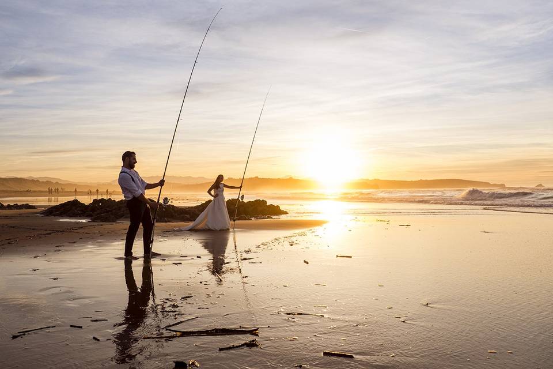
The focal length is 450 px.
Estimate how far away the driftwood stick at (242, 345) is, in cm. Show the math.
Edges: (219, 348), (261, 344)
Physical size ≈ 33.9 cm
Apparent size = sqrt((261 - 219)^2 + (348 - 344)^2) = 42 px
Depth = focal length * physical size / apparent size = 450 * 33.9 / 42 = 363.2 cm
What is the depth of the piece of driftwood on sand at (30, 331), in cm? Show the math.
Edges: (10, 338), (55, 325)
Physical size ≈ 40.1 cm
Apparent size = sqrt((55 - 10)^2 + (338 - 325)^2) = 47 px
Depth = focal length * physical size / apparent size = 450 * 40.1 / 47 = 383.9 cm
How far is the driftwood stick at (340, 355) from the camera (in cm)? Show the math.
Edges: (322, 353), (354, 356)
Physical size ≈ 24.6 cm
Apparent size = sqrt((354 - 322)^2 + (356 - 353)^2) = 32 px
Depth = focal length * physical size / apparent size = 450 * 24.6 / 32 = 345.9 cm
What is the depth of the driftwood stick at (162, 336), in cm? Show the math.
Edges: (142, 338), (183, 333)
Physical size ≈ 34.6 cm
Apparent size = sqrt((183 - 142)^2 + (338 - 333)^2) = 41 px
Depth = focal length * physical size / apparent size = 450 * 34.6 / 41 = 379.8 cm
